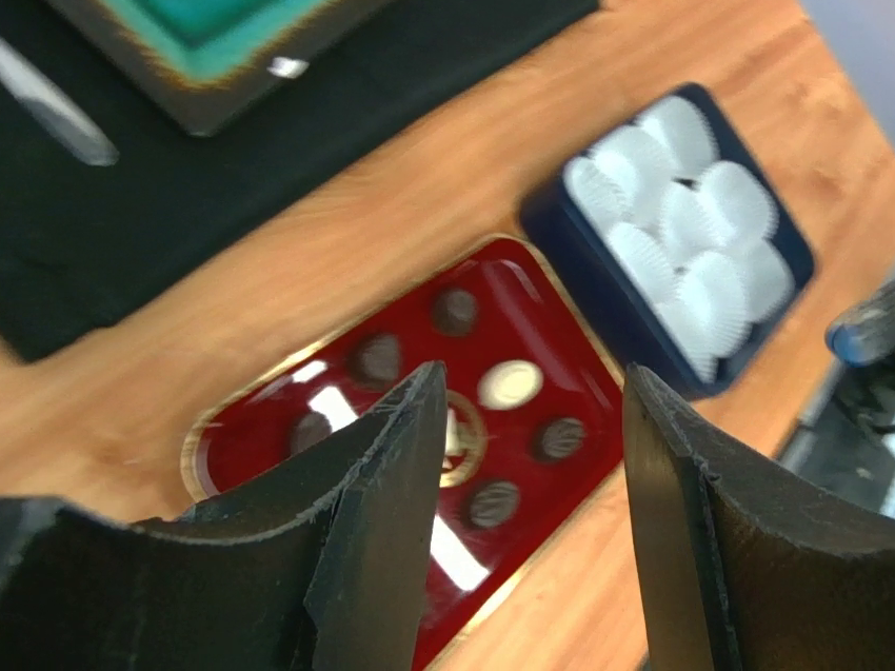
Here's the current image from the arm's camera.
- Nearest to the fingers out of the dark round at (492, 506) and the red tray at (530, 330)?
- the dark round
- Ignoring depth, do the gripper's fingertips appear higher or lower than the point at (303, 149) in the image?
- lower
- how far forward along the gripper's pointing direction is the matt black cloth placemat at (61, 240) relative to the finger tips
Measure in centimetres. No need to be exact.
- 14 centimetres
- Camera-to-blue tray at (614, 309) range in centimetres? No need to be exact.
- 45 centimetres
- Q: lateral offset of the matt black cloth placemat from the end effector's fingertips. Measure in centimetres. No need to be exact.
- left by 22 centimetres
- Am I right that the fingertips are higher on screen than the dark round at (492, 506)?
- yes
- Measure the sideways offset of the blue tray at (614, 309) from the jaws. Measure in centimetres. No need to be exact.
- right by 5 centimetres
